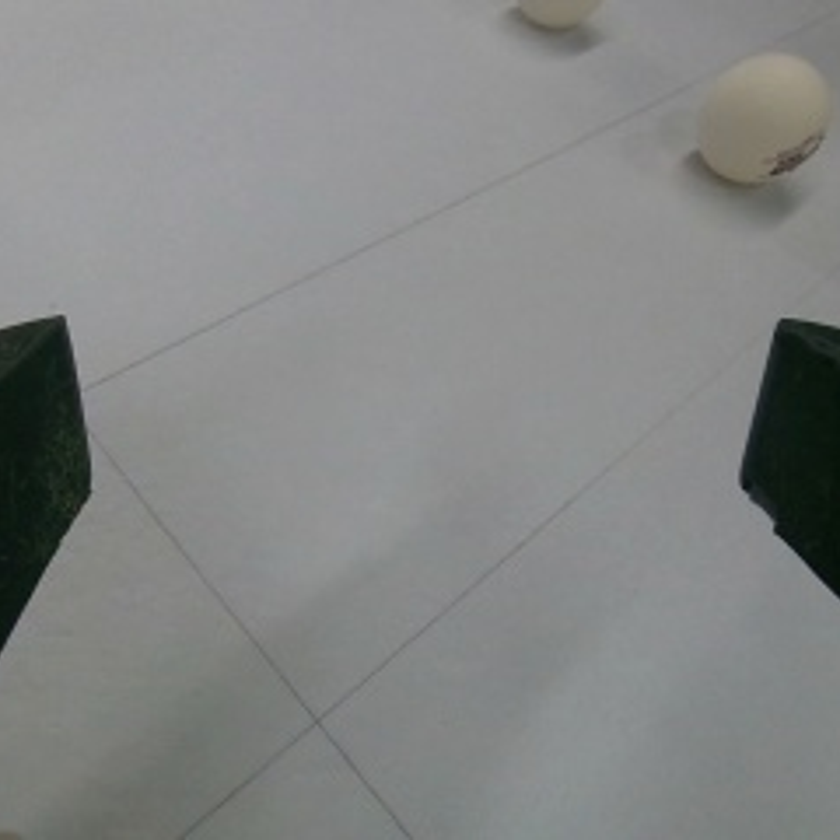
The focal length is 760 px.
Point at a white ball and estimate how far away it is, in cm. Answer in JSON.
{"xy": [768, 110], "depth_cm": 23.5}
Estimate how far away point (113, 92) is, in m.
0.250
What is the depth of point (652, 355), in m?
0.205
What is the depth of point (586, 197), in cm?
24.6
